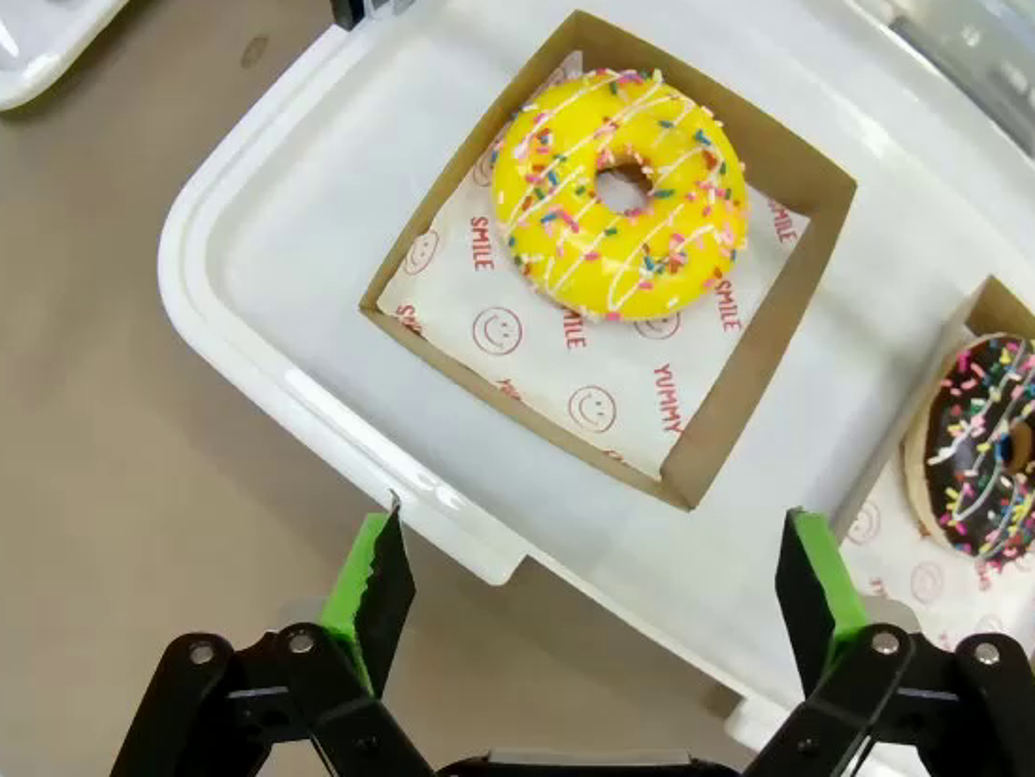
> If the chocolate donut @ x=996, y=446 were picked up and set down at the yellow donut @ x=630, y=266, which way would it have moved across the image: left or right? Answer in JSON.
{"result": "left"}
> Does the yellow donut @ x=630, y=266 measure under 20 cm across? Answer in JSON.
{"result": true}
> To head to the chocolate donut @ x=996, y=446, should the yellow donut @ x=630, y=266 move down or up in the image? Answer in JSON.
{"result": "down"}
